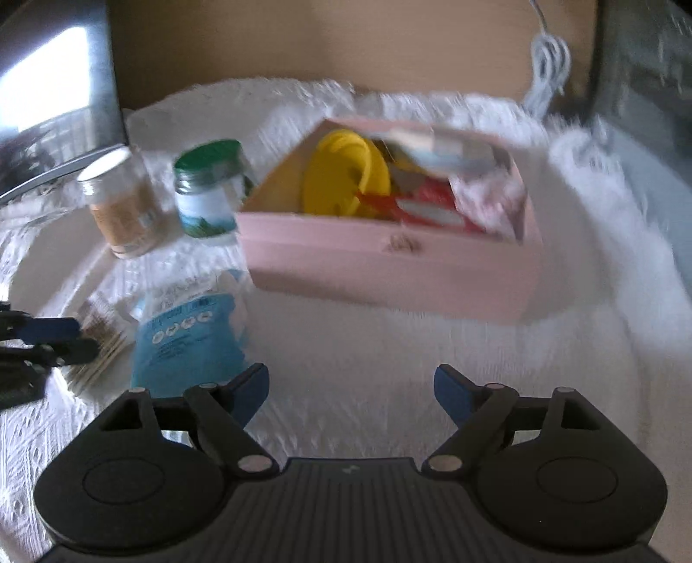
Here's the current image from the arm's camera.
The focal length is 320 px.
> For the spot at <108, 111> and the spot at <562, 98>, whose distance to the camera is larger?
spot at <562, 98>
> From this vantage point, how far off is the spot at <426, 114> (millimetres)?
346
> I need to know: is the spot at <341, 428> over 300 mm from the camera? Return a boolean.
false
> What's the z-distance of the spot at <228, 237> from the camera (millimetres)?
267
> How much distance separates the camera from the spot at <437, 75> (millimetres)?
327
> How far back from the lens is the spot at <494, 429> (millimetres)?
65
